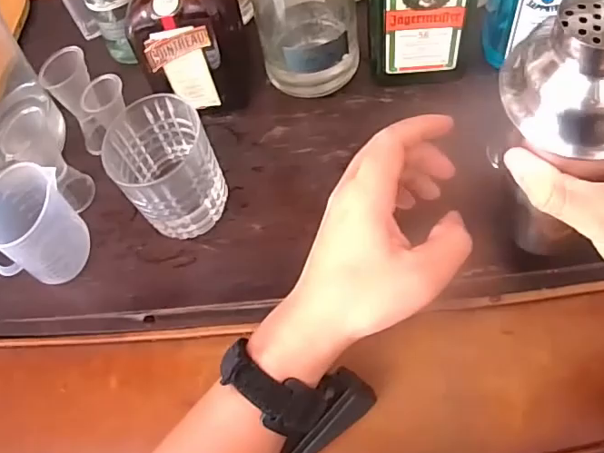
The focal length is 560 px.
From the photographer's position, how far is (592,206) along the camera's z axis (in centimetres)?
24.5

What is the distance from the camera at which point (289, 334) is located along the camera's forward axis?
0.310 meters

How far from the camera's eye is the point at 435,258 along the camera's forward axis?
0.287 m

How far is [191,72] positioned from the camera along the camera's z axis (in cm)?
49.5

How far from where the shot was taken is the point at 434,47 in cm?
46.1

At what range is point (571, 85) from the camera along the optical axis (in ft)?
0.746

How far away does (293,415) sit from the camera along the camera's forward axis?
1.037 feet

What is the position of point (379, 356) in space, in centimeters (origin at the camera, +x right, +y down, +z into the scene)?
(5.5, 9.6, 40.2)

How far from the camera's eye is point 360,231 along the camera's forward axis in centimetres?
29.4

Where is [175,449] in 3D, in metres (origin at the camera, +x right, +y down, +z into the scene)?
(-0.083, 0.132, 0.316)

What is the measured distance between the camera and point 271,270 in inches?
17.71

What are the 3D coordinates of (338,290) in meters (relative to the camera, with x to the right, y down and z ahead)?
(0.019, 0.034, 0.295)
